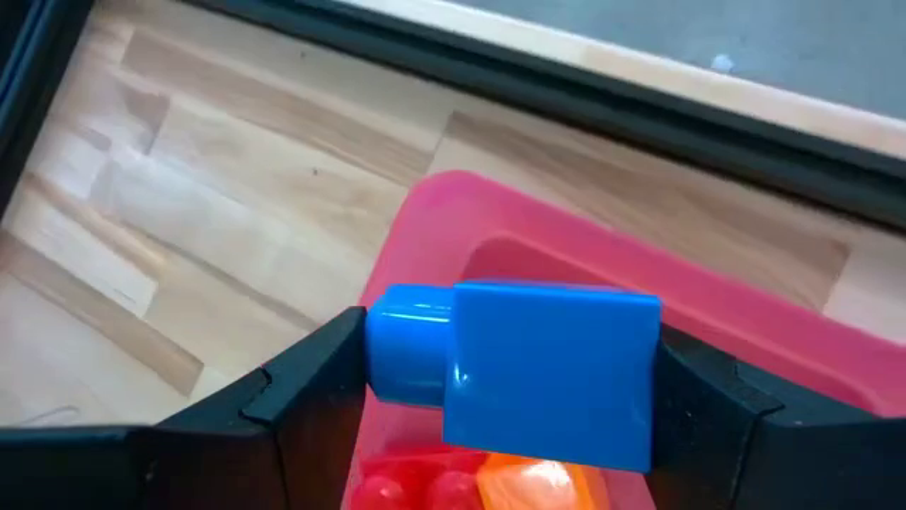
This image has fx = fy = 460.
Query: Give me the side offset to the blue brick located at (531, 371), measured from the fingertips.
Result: 0.4 centimeters right.
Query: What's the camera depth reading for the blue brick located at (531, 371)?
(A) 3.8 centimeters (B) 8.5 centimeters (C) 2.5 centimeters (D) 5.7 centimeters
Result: (B) 8.5 centimeters
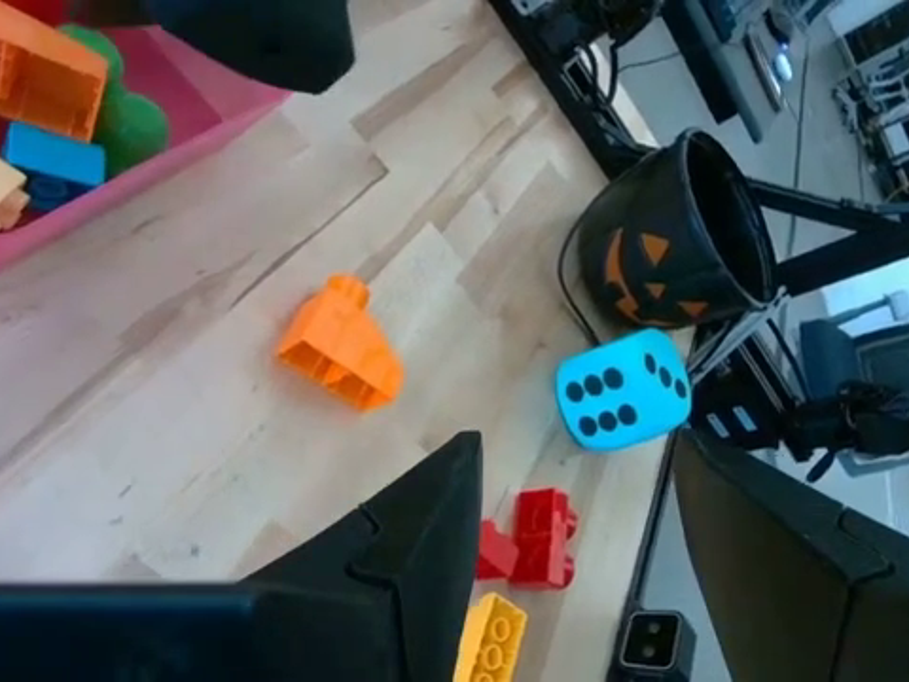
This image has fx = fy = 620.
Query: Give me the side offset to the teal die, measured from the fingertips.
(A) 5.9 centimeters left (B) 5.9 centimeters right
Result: (B) 5.9 centimeters right
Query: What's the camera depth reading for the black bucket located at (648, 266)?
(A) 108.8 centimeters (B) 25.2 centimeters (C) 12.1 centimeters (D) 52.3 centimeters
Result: (D) 52.3 centimeters
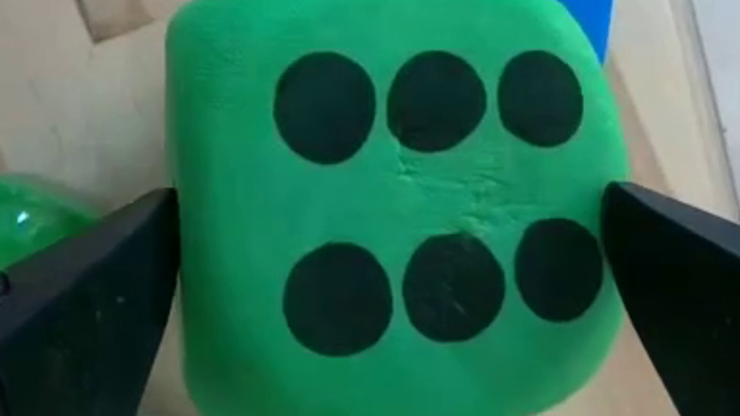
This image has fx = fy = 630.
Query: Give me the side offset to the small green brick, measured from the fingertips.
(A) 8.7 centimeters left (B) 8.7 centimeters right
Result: (A) 8.7 centimeters left
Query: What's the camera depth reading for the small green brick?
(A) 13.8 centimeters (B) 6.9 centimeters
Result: (A) 13.8 centimeters
